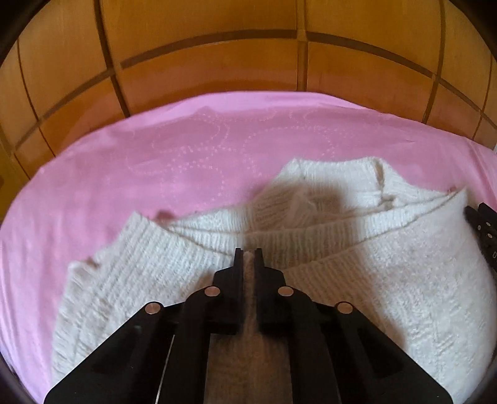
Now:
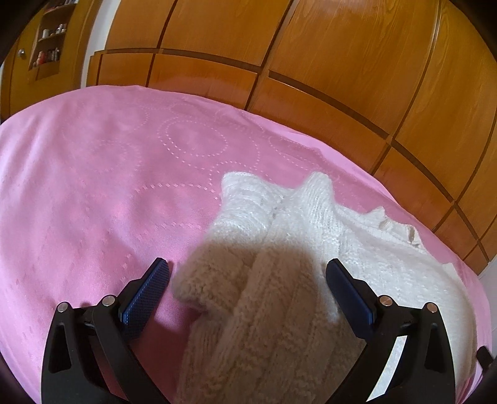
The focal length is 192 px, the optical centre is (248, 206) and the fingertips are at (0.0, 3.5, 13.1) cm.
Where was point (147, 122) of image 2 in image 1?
[38, 225]
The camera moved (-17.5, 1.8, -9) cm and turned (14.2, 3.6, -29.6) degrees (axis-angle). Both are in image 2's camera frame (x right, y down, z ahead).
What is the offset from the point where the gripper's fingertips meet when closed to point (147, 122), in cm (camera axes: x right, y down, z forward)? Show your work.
Same point in image 1: (38, 225)
Lens distortion: too large to triangulate
Depth by eye ~ 24.1 cm
Right of the camera ~ -15.3 cm
Down from the camera ~ -12.7 cm
Offset = (right, down, depth) - fingertips = (-15.3, -12.7, 24.1) - (0.0, 3.5, 13.1) = (-15.3, -16.2, 11.0) cm
Between the fingers? no
